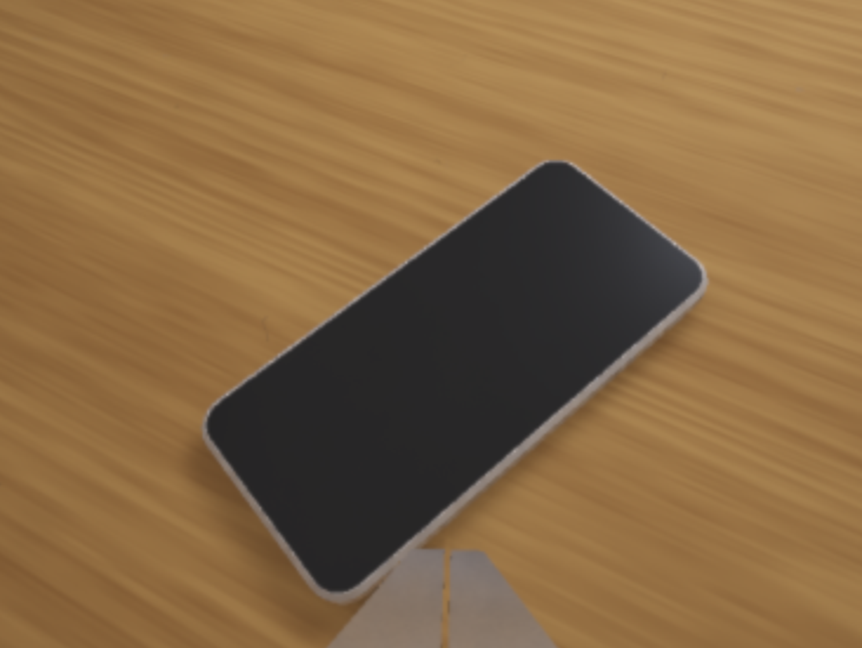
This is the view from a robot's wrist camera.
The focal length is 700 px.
Input: Should you shift left or right to be lined up with the point at [776, 272]?
Output: right
Input: Should you shift left or right to be lined up with the point at [187, 422]?
Output: left
Input: Q: how far are the fingertips from the phone @ [446, 375], in mm? Digits only.
Output: 105
Input: What's the camera depth reading for the point at [776, 272], in mm? Digits only.
Output: 232
